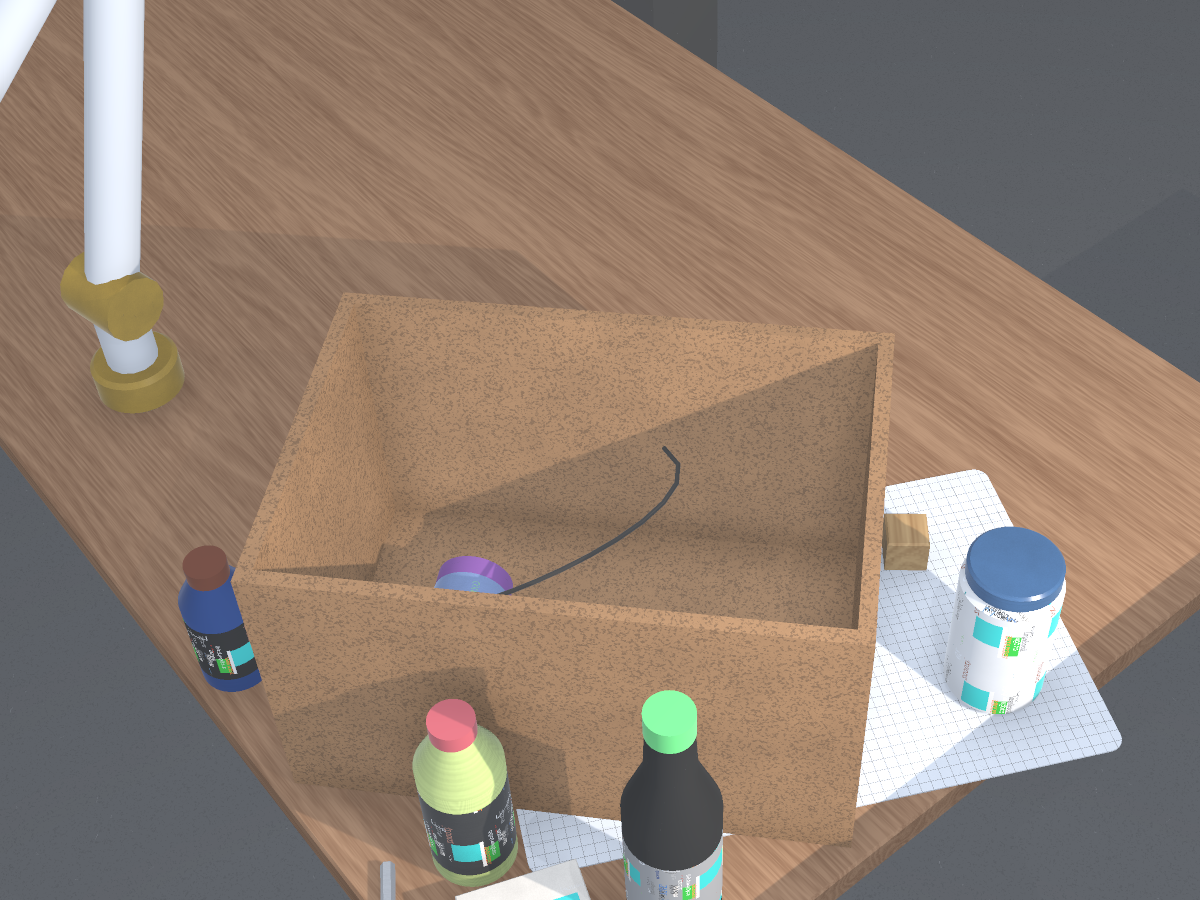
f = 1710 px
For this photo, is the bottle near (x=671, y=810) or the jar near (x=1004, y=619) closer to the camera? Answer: bottle
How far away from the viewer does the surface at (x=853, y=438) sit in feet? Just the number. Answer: 3.9
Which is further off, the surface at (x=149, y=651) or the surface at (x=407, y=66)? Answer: surface at (x=149, y=651)
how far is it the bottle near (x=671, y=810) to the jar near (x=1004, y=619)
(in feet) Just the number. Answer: 0.9
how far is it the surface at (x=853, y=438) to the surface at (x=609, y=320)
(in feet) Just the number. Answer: 0.6
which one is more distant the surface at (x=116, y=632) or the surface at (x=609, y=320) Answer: surface at (x=116, y=632)
